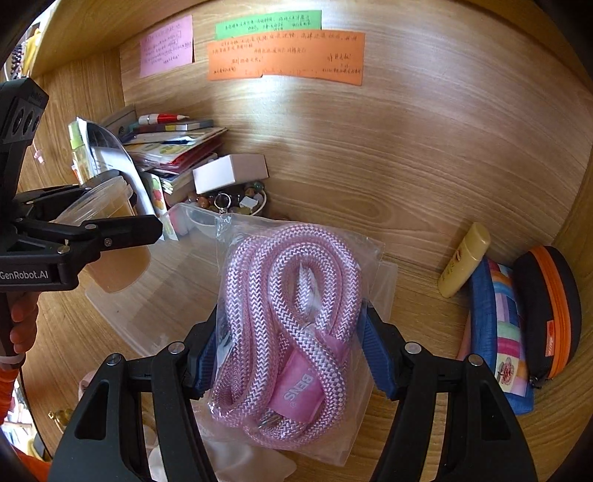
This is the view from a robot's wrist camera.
Looking at this photo, would you say the surface at (377, 168) is nearer to the camera than the surface at (110, 255)?
a: Yes
b: No
b: No
Is the surface at (305, 162) more remote from the camera than the surface at (244, 360)?
a: Yes
b: No
a: Yes
Estimate depth: the surface at (204, 71).
a: 12 cm
b: 24 cm
b: 24 cm
How far is the surface at (232, 372) from me, looking through this camera?
a: 16 cm
b: 8 cm
b: 8 cm
